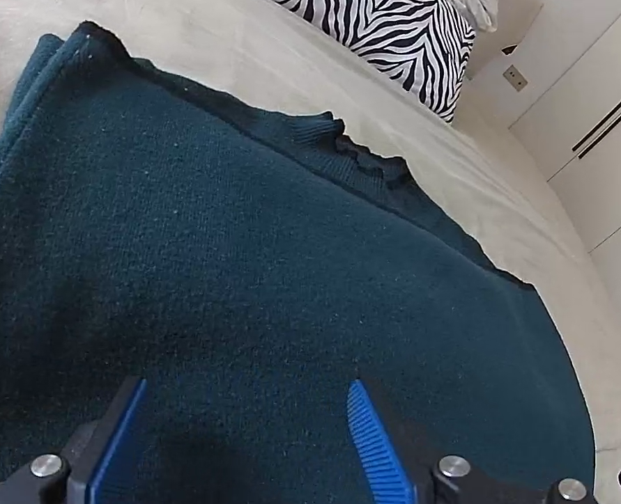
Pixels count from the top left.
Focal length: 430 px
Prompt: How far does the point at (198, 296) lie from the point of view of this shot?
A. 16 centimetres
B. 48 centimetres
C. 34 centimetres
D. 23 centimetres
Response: A

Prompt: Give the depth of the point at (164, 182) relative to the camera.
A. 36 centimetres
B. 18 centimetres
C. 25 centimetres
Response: B

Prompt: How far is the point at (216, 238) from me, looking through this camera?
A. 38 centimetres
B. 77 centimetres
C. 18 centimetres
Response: C

